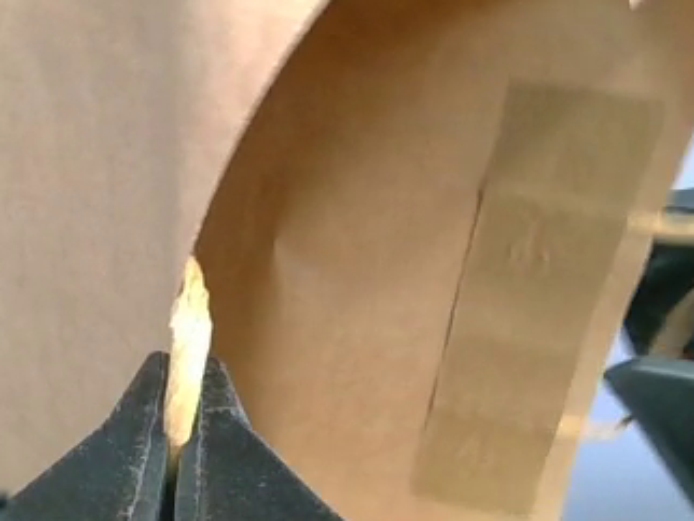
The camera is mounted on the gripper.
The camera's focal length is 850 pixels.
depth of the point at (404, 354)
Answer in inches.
Looks like 10.2 in.
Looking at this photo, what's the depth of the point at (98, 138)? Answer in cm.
About 13.6 cm from the camera.
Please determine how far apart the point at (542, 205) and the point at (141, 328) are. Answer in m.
Around 0.140 m, point to point.
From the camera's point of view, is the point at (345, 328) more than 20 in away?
no
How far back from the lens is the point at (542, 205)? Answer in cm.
Close to 23.9 cm.
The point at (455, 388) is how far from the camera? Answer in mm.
The camera is 254 mm from the point at (455, 388).
